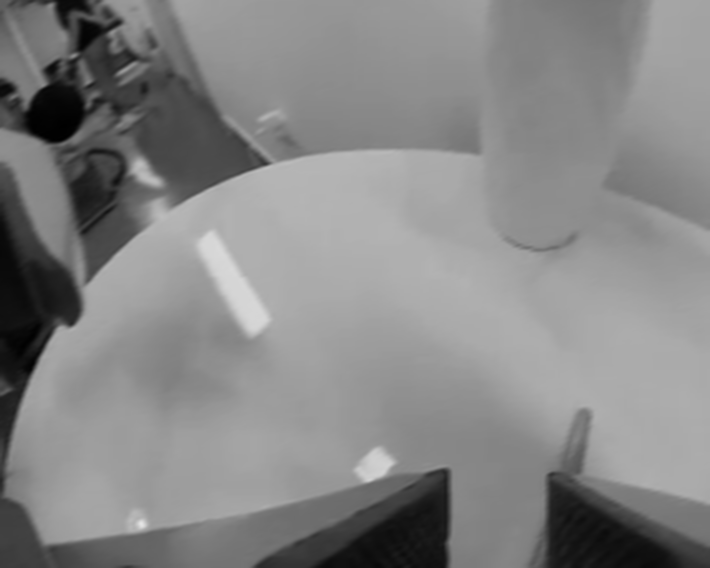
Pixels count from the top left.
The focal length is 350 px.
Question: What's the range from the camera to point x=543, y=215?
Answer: 17.1cm

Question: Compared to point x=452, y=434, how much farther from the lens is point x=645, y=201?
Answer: 6.0cm

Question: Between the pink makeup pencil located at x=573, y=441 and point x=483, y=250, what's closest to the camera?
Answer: the pink makeup pencil located at x=573, y=441

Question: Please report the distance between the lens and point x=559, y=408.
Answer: 14.4cm

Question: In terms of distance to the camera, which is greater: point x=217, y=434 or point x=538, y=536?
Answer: point x=217, y=434

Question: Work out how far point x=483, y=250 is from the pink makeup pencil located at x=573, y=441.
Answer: 12.9cm

